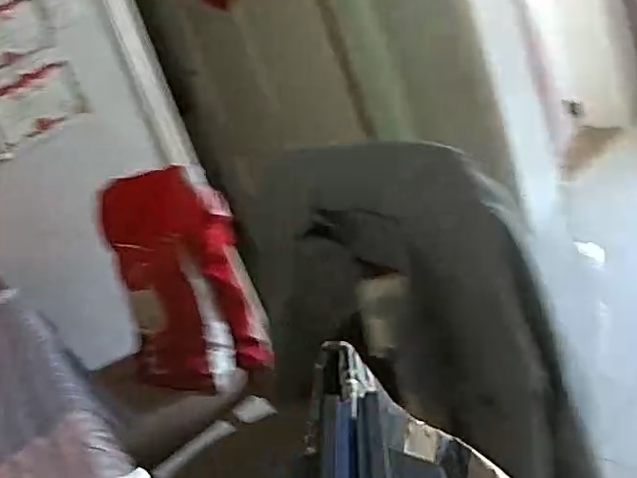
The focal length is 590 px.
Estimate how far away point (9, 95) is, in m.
1.328
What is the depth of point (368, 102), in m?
2.237
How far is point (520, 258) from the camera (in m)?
0.535
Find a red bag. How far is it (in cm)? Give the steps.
Location: (165, 224)
Opposite edges: (155, 171), (213, 390)
Apparent span = sqrt((213 - 155)^2 + (390 - 171)^2) = 227 px
True span ≈ 44.6 cm
Depth = focal length * true span / apparent span = 590 * 44.6 / 227 = 115.9 cm
